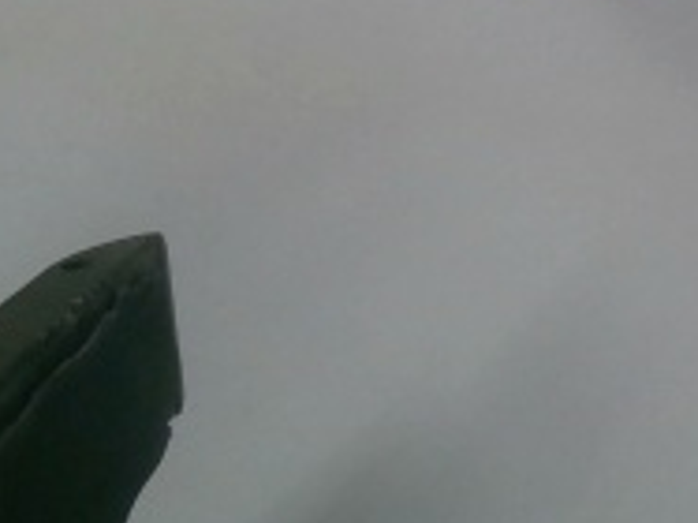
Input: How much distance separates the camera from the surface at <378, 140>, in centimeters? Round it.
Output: Looks like 19 centimeters.
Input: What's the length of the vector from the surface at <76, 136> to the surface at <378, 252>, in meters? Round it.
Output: About 0.07 meters.
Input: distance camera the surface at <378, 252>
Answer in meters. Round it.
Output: The depth is 0.17 meters.
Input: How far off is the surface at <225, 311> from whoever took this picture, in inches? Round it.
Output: Close to 6 inches.
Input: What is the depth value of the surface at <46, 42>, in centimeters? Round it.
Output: Close to 21 centimeters.
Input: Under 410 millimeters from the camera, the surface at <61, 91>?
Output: Yes
